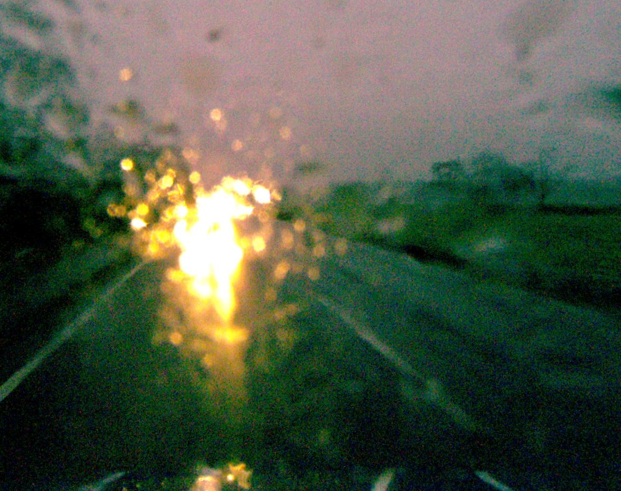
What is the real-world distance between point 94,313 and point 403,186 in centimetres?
632

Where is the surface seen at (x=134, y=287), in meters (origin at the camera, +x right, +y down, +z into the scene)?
(-3.43, 0.81, 9.72)

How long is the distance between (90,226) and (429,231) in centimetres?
2629

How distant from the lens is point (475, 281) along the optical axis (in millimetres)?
12336

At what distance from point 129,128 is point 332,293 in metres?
51.9

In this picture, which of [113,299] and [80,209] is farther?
[80,209]

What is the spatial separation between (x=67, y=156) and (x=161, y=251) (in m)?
17.1

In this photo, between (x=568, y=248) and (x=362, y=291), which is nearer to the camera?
(x=362, y=291)

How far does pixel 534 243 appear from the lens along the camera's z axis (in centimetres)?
3385

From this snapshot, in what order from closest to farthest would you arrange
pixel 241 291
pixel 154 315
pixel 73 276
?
1. pixel 154 315
2. pixel 241 291
3. pixel 73 276

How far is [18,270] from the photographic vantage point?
13.7 m

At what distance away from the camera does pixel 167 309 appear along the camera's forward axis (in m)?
7.94

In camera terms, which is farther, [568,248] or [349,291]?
[568,248]

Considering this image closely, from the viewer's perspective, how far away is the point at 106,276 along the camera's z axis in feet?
39.8

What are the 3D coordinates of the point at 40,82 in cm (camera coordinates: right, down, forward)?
(-1462, -867, 2571)

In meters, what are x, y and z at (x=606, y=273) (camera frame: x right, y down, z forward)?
(9.93, 0.90, 20.99)

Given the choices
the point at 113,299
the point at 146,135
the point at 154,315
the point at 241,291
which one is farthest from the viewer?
the point at 146,135

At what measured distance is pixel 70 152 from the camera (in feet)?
94.3

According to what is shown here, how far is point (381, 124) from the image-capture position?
2698mm

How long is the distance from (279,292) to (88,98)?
21.8 m

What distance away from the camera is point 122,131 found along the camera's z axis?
5559 centimetres

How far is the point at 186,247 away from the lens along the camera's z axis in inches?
707

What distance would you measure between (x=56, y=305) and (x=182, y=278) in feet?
8.98
